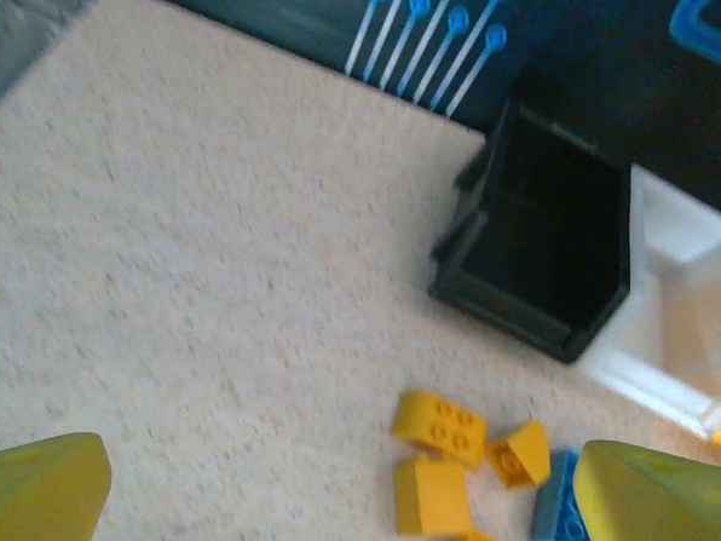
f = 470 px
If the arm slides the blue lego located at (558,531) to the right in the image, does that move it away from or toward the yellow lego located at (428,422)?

away from

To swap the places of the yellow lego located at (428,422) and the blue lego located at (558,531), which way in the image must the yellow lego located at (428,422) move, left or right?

right

